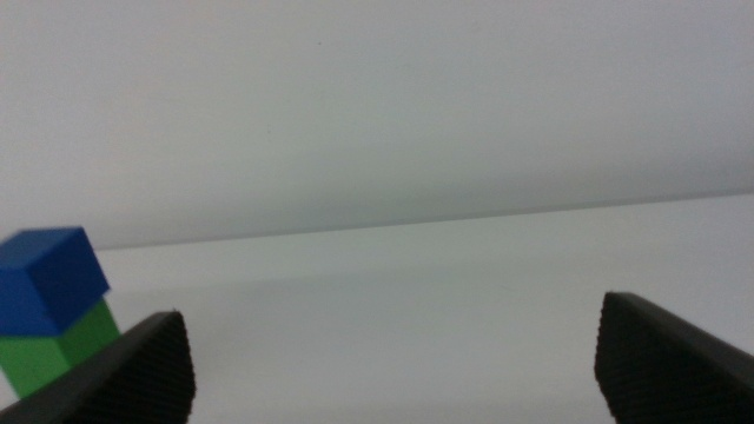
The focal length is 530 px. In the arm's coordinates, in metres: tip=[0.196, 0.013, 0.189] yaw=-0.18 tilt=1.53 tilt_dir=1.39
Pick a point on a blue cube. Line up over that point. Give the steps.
Blue cube: pixel (47, 280)
Spot straight below the gripper: below the picture
Gap right in the picture ~ -0.212 m
Gap up in the picture ~ 0.180 m
Picture right, in the arm's axes = (cos(yaw), sin(yaw)) = (cos(-0.18), sin(-0.18)) = (0.984, -0.179)
Picture up, in the arm's axes = (-sin(yaw), cos(yaw)) = (0.179, 0.984)
Move = gap right * picture right + gap up * picture up = -0.212 * (0.984, -0.179) + 0.180 * (0.179, 0.984) = (-0.176, 0.215) m
New position = tip + move = (0.196, 0.013) + (-0.176, 0.215) = (0.020, 0.228) m
Distance to move = sqrt((-0.176)**2 + 0.215**2) = 0.278 m
Lined up before moving (within 0.02 m)? 0.278 >= 0.02, so no
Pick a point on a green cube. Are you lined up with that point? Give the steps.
Green cube: pixel (59, 346)
Spot straight below the gripper: below the picture
Gap right in the picture ~ -0.214 m
Gap up in the picture ~ 0.171 m
Picture right, in the arm's axes = (cos(yaw), sin(yaw)) = (cos(-0.18), sin(-0.18)) = (0.984, -0.179)
Picture up, in the arm's axes = (-sin(yaw), cos(yaw)) = (0.179, 0.984)
Move = gap right * picture right + gap up * picture up = -0.214 * (0.984, -0.179) + 0.171 * (0.179, 0.984) = (-0.180, 0.207) m
New position = tip + move = (0.196, 0.013) + (-0.180, 0.207) = (0.016, 0.220) m
Distance to move = sqrt((-0.180)**2 + 0.207**2) = 0.274 m
Lined up (within 0.02 m)? 0.274 >= 0.02, so no
